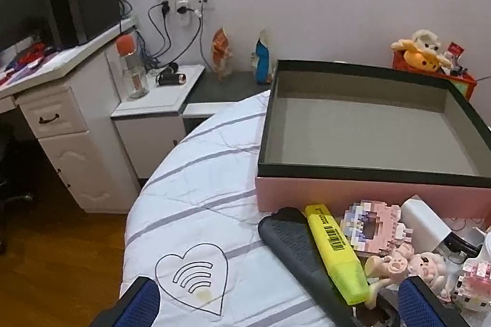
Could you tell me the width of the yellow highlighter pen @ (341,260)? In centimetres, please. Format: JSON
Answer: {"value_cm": 2.4}
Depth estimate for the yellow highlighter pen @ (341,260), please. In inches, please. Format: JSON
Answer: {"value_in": 8.1}
